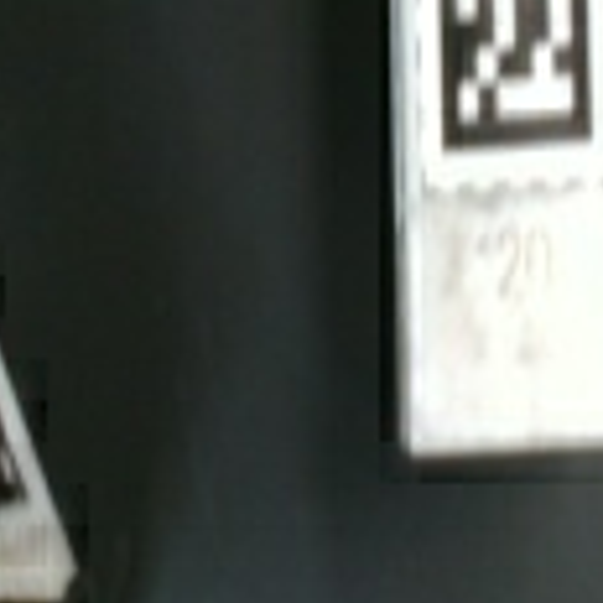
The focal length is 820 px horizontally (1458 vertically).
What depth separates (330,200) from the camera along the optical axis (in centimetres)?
13.4

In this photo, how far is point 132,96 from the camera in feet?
0.447

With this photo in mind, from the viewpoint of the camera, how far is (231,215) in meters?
0.135

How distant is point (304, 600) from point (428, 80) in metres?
0.053

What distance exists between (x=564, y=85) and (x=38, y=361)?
8.4 centimetres

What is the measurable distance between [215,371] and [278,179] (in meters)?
0.020

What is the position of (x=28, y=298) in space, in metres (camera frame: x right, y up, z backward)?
(-0.043, 0.000, -0.136)

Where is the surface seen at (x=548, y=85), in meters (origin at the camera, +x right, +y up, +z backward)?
(0.031, 0.015, -0.102)

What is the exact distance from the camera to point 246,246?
13.4cm

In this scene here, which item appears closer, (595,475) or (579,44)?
(579,44)

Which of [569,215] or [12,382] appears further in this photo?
[12,382]

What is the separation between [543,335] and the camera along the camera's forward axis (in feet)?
0.330

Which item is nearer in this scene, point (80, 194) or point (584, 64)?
point (584, 64)

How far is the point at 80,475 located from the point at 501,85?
0.075 metres

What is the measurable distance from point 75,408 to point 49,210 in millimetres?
18

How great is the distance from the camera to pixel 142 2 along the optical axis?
0.137 meters

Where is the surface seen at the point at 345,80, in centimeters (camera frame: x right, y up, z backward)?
(0.7, 2.0, -13.4)

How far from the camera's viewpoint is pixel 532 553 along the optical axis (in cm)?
12.9

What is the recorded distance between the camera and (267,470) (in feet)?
0.435

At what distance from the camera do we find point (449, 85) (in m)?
0.103

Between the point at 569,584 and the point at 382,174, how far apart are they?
4.8cm
